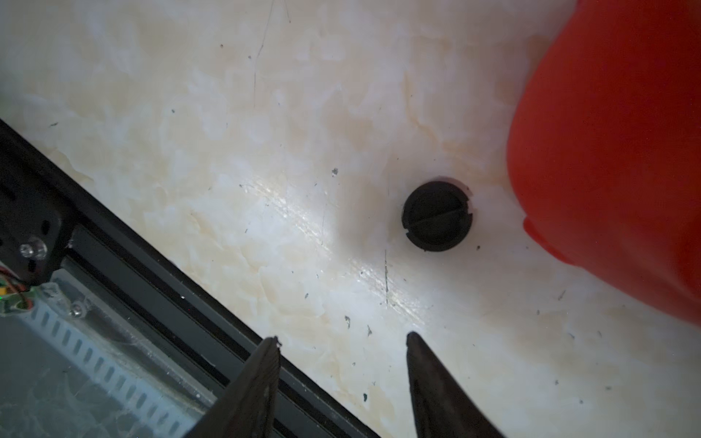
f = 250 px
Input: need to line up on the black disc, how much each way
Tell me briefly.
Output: 0.050 m to the right and 0.025 m up.
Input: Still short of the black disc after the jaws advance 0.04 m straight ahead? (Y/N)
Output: Y
